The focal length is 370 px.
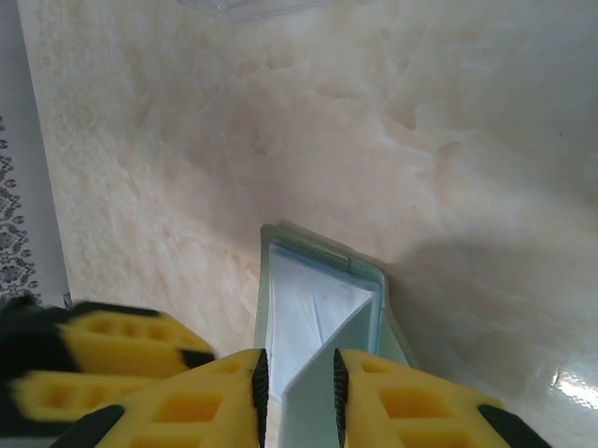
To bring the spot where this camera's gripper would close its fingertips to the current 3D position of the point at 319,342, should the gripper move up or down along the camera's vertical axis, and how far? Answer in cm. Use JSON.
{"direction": "down", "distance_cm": 2.6}

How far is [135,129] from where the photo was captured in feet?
1.00

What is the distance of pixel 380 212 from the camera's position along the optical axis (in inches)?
6.14

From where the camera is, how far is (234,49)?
0.649 ft

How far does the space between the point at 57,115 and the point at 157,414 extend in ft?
1.66

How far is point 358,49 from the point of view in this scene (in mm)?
146

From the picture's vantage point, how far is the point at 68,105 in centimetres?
41.1

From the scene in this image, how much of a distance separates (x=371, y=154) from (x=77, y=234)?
19.45 inches

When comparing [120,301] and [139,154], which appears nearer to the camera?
[139,154]

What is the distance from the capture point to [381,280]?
162 millimetres

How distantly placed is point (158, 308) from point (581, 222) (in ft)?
1.12

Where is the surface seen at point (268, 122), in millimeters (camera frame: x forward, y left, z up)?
(192, 16, 55)

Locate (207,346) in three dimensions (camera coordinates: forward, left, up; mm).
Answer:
(160, 40, -52)

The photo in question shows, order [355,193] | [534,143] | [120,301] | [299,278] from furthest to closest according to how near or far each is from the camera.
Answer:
[120,301] > [299,278] > [355,193] > [534,143]

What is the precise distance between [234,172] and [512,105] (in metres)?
0.15

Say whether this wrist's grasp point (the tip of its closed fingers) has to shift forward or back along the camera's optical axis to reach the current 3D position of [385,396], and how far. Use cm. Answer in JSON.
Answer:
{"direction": "back", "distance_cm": 2.5}

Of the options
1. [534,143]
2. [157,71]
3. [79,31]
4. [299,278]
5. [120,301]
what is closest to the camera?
[534,143]

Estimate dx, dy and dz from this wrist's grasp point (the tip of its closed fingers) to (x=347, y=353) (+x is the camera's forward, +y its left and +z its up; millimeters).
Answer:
(-8, -11, 6)

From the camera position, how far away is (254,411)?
0.08 m

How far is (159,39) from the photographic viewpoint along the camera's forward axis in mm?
248

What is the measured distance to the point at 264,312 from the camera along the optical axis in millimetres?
226

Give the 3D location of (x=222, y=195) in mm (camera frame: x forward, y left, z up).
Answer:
(236, 49, 21)

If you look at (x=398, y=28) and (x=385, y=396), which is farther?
(x=398, y=28)

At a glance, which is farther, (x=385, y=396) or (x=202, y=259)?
(x=202, y=259)

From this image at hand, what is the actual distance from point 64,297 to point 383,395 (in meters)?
0.74

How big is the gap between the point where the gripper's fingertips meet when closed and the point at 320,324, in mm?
102
